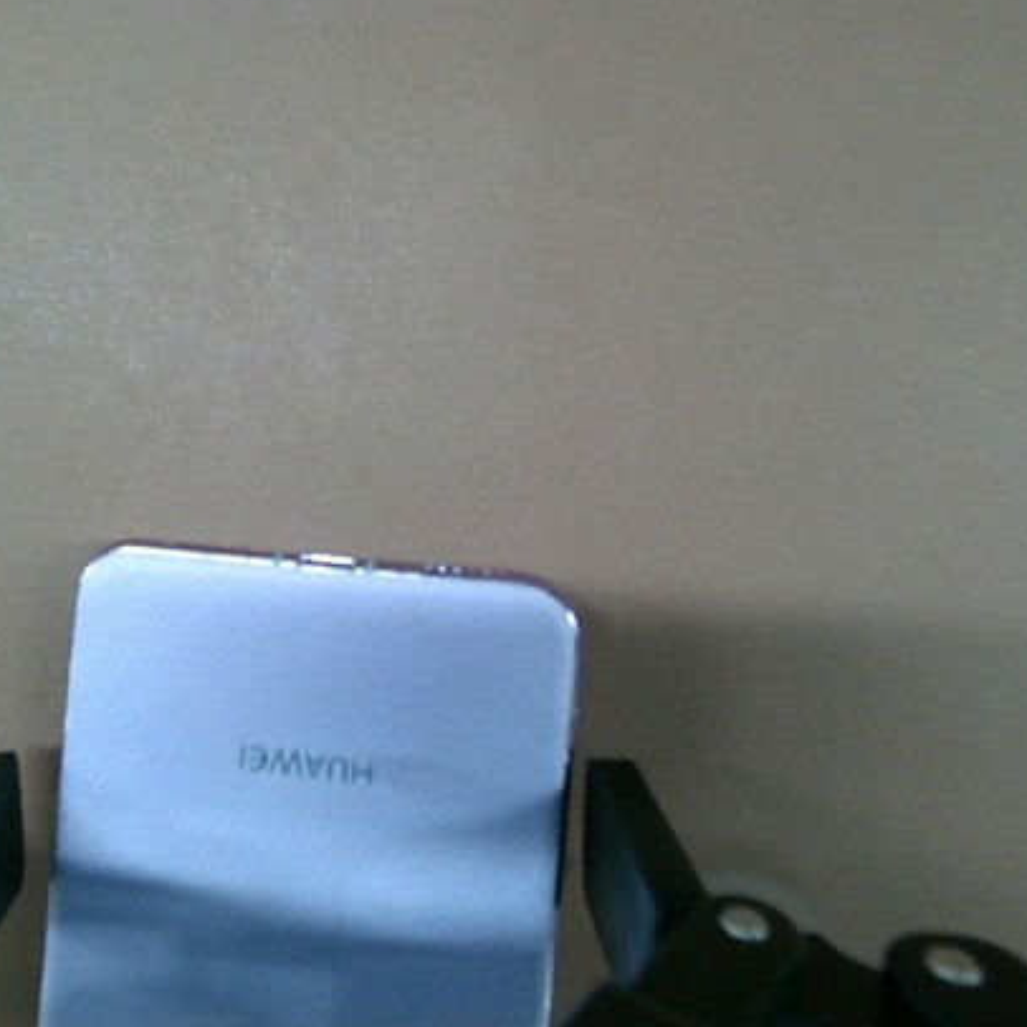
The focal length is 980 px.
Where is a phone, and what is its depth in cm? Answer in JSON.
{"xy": [312, 798], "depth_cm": 13.9}
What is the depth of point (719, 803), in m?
0.154
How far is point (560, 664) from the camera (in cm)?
13.9
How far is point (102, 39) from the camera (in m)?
0.165
